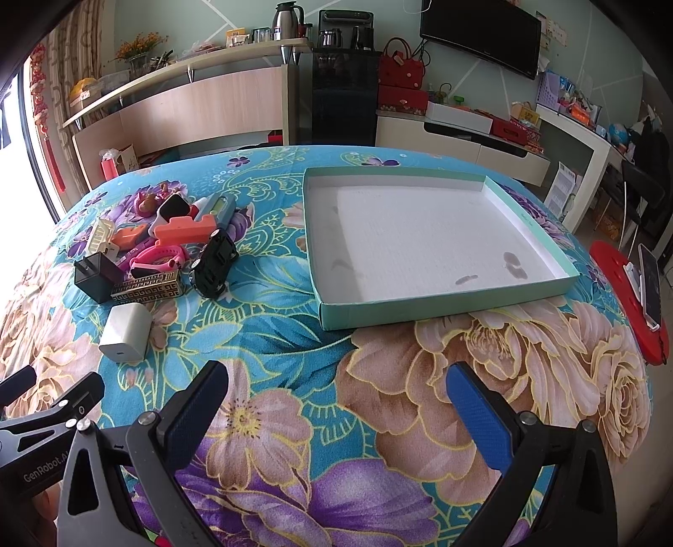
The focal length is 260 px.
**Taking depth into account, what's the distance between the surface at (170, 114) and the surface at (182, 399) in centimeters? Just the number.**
175.2

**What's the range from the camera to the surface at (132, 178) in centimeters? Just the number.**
40.5

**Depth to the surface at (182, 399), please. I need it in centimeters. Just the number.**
7.4

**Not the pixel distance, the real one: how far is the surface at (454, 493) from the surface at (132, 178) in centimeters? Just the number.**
71.4

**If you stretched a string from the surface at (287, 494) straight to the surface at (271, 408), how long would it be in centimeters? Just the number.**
5.7

